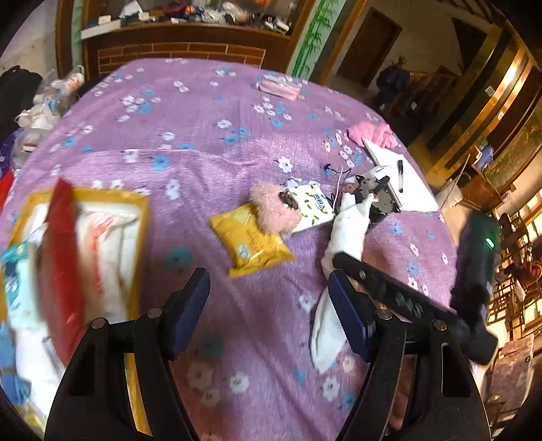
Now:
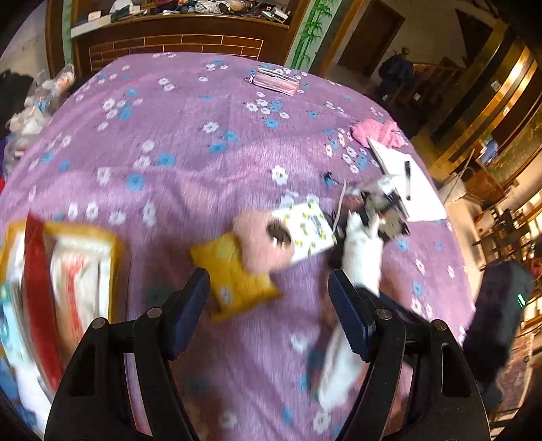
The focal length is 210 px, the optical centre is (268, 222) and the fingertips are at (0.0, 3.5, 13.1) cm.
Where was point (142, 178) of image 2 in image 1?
[167, 159]
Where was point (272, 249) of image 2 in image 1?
[285, 211]
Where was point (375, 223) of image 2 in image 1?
[369, 200]
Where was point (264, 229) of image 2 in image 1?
[277, 195]
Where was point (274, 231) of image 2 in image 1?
[285, 198]
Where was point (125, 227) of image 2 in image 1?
[149, 200]
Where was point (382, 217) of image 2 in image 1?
[375, 196]
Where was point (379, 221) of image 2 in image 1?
[372, 199]
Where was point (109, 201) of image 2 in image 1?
[134, 179]
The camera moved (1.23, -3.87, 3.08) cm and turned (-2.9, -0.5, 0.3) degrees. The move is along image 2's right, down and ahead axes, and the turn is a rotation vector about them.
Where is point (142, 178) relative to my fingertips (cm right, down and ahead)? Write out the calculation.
Match in image 1: (167, 159)
Lens distortion: too large to triangulate
Estimated depth ≈ 18.4 cm
Right of the camera ≈ -12.9 cm
Down from the camera ≈ -4.5 cm
Offset = (right, down, depth) - fingertips = (-12.9, -4.5, 18.4) - (0.0, 3.5, 13.1) = (-12.9, -8.0, 5.3) cm
Between the fingers? no
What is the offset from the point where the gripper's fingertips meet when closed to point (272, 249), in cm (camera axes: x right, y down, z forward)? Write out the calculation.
Match in image 1: (285, 211)
Lens distortion: small
With the camera's turn undone = (285, 211) rotated by (2.9, 0.5, -0.3) degrees = (287, 200)
Shift in y = 200 - 249 = -49 px
Pixels from centre = 200 - 222 = -22 px
Depth = (focal length × move down - pixels from centre × move ahead) / shift = (210 × (-3.87) - (-22) × 3.08) / (-49) = (-812.7 - (-67.76)) / (-49) = -744.94 / (-49) = 15.2 cm
Right of the camera = (x - centre x) × depth / focal length = (272 - 268) × 15.2 / 210 = 0.3 cm
Down from the camera = (y - centre y) × depth / focal length = (249 - 222) × 15.2 / 210 = 2.0 cm
Offset = (right, down, depth) - fingertips = (0.3, 2.0, 15.2) - (0.0, 3.5, 13.1) = (0.3, -1.5, 2.1) cm
Between the fingers? no
